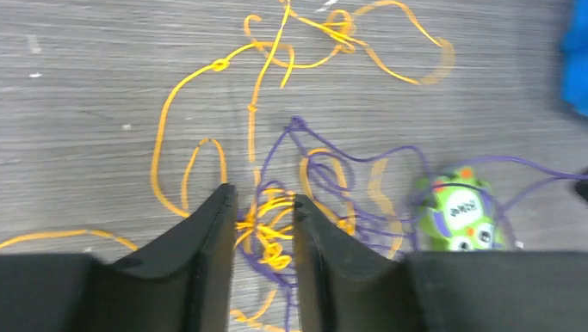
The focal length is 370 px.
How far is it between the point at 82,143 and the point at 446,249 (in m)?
0.245

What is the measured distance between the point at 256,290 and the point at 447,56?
223 mm

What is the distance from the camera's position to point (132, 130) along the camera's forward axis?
21.2cm

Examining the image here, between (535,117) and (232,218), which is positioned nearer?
(232,218)

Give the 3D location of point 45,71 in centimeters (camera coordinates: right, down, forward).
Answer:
(-13.9, -5.3, 19.7)

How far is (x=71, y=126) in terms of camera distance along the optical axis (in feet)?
0.660

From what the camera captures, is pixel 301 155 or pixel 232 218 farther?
pixel 301 155

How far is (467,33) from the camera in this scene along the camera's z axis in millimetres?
298

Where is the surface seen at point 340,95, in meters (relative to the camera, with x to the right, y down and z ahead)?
(0.032, -0.049, 0.259)

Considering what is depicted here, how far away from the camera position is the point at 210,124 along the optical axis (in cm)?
22.8

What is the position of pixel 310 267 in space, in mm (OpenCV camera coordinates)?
(4, 23, 84)

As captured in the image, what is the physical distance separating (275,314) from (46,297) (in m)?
0.224

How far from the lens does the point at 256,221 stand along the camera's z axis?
233mm

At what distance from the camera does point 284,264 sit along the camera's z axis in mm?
235

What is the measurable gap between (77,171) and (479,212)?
265 mm

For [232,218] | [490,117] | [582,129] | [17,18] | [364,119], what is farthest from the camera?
[582,129]

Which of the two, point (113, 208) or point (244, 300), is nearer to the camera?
point (113, 208)

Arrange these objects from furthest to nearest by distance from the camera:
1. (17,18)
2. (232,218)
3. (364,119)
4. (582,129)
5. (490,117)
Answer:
(582,129) → (490,117) → (364,119) → (17,18) → (232,218)

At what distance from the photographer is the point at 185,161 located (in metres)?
0.222

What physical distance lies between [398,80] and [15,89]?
9.61 inches

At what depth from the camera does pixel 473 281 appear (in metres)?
0.035

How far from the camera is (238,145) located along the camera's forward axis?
0.234 metres
